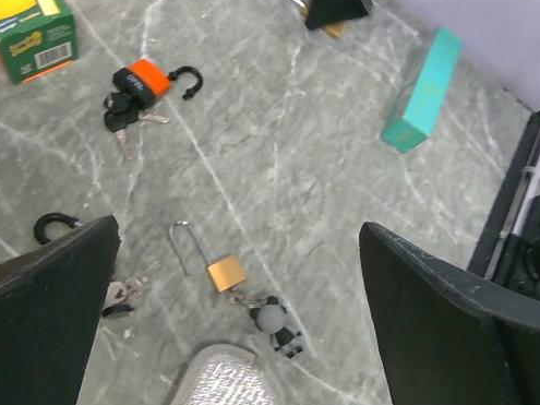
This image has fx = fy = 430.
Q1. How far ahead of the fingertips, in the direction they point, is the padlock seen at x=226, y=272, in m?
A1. 0.105 meters.

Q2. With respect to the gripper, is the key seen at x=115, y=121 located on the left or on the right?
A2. Left.

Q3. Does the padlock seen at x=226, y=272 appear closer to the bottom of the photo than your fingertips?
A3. Yes.

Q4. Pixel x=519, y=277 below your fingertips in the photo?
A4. Yes.

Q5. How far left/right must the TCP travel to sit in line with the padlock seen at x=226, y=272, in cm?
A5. 2.2 centimeters to the left.

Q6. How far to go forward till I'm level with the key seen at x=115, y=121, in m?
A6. 0.232 meters.

